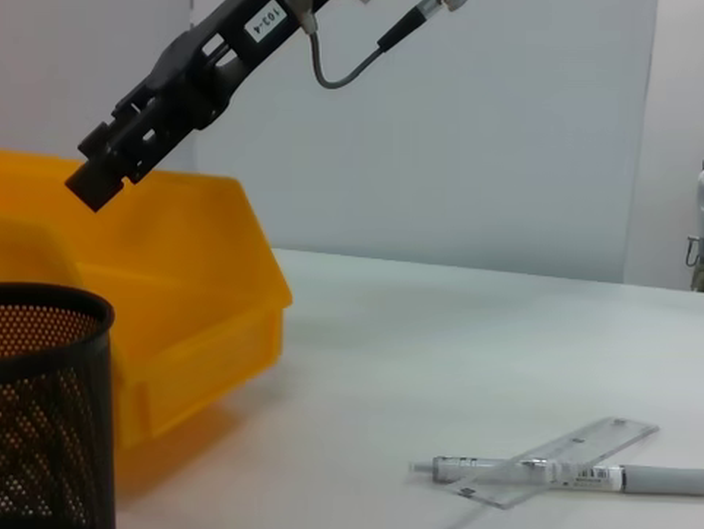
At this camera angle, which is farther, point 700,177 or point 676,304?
point 700,177

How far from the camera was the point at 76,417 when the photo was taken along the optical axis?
0.915 ft

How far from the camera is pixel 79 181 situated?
47.0 cm

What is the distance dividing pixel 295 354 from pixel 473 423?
0.458 feet

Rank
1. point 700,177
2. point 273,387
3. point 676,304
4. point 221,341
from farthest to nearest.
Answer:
1. point 700,177
2. point 676,304
3. point 273,387
4. point 221,341

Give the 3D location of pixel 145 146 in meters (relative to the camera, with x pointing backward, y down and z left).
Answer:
(-0.470, -0.062, 0.109)

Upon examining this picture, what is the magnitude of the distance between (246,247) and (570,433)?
7.71 inches

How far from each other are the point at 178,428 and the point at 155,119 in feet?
0.53

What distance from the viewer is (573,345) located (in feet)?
1.99

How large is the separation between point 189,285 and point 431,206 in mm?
363

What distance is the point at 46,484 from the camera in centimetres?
27.5

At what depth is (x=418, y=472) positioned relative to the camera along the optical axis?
0.42 meters

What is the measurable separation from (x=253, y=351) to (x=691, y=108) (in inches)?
88.25

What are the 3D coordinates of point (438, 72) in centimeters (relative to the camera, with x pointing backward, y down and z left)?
(-77.9, -16.6, -7.5)

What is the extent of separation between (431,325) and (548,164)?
223mm

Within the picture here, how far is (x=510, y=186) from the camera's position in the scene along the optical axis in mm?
789

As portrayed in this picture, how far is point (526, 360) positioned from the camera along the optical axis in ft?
1.88

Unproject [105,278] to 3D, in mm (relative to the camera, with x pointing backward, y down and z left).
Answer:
(-511, 8, 142)

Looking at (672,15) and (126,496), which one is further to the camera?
(672,15)

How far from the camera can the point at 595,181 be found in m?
0.78

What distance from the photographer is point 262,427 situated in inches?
18.08

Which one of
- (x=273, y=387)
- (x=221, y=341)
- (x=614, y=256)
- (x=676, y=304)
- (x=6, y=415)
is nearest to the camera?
(x=6, y=415)

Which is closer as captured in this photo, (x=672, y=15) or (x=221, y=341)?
(x=221, y=341)
